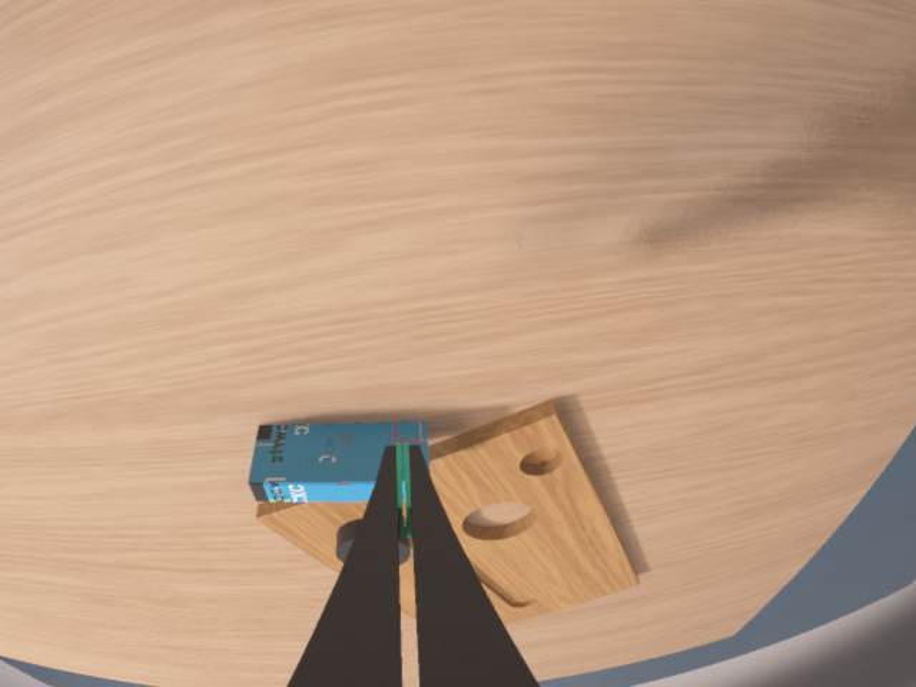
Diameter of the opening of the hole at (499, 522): 3.7 cm
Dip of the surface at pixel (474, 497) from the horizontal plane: 0 degrees
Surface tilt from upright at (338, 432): 0 degrees
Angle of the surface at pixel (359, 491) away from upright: 89 degrees
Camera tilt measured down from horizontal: 48 degrees
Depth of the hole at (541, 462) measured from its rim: 0.7 cm
